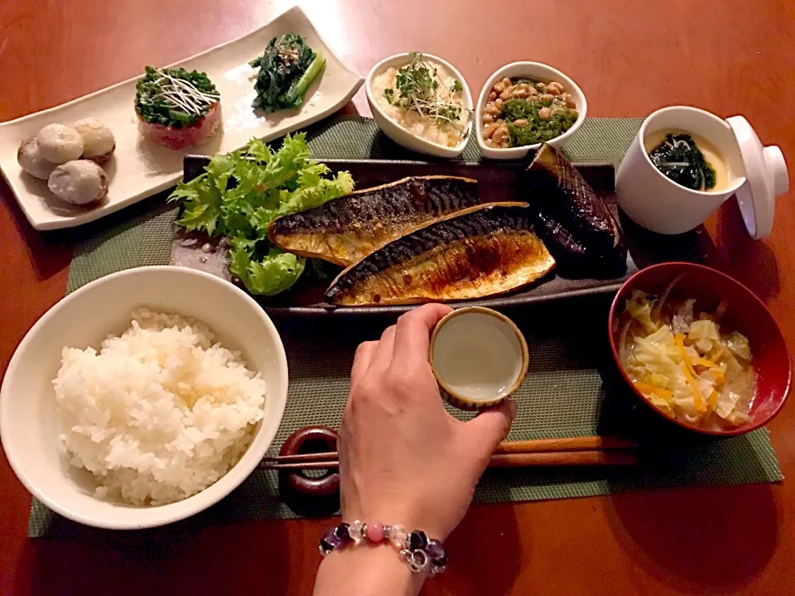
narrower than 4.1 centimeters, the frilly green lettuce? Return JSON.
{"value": false}
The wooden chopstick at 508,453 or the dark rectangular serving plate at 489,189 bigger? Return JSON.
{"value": "dark rectangular serving plate"}
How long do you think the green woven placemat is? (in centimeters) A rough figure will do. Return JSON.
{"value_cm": 44}
